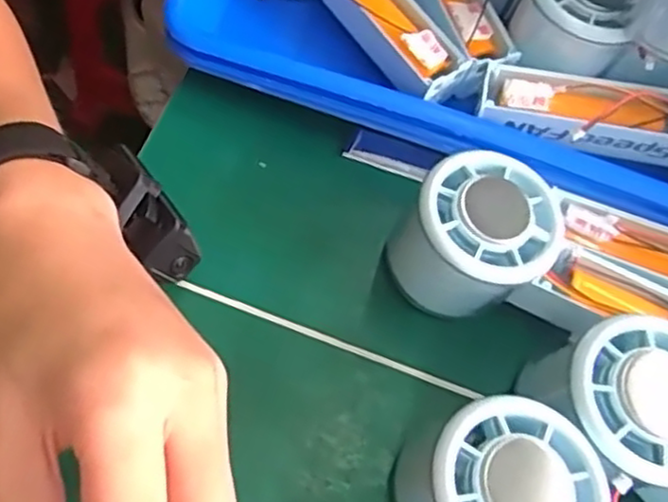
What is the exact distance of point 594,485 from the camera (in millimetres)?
249

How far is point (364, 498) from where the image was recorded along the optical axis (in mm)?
291

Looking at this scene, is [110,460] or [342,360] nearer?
[110,460]

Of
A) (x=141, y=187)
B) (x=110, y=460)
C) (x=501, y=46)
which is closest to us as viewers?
(x=110, y=460)

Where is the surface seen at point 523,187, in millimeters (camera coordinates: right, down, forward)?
(76, -28, 297)

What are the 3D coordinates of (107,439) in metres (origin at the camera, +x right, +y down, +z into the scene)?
(-0.057, 0.047, 0.169)

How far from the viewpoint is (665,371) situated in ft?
0.86

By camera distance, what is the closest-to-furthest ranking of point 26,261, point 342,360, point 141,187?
point 26,261, point 141,187, point 342,360

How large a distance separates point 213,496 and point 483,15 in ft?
0.88

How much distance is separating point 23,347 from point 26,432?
0.03m

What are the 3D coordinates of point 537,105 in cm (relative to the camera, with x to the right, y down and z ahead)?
(9.2, -6.8, 33.0)

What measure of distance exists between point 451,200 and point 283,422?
0.387ft

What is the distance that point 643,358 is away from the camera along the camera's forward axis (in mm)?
263

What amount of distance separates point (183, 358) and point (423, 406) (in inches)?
5.81

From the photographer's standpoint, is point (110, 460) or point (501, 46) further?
point (501, 46)

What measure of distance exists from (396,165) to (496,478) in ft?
0.55

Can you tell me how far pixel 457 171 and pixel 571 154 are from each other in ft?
0.20

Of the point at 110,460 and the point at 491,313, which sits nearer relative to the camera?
the point at 110,460

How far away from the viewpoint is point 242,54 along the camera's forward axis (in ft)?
1.09

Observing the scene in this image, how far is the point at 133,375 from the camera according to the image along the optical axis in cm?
17.5

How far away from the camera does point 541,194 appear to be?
296mm

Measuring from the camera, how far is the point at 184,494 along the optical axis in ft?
0.60

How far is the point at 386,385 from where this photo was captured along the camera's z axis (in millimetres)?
313
